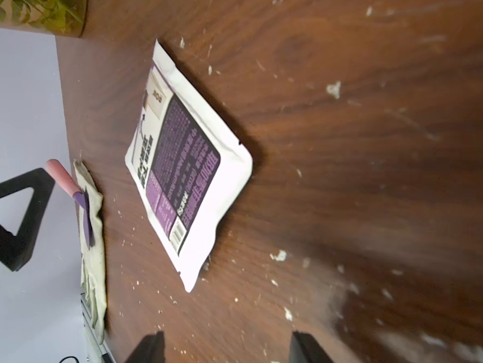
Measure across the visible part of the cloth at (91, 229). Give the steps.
Real size ≈ 28.0 cm
Edge pixels: (87, 169), (99, 343)
Size in the image = √((99 - 87)² + (343 - 169)²) = 174 px
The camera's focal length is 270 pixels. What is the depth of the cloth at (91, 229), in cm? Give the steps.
Distance = focal length × real size / size in the image = 270 × 28.0 / 174 = 43.4 cm
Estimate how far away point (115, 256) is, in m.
0.338
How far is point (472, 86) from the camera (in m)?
0.064
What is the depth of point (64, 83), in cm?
47.9
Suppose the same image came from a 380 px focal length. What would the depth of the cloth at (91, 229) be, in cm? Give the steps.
Distance = focal length × real size / size in the image = 380 × 28.0 / 174 = 61.1 cm
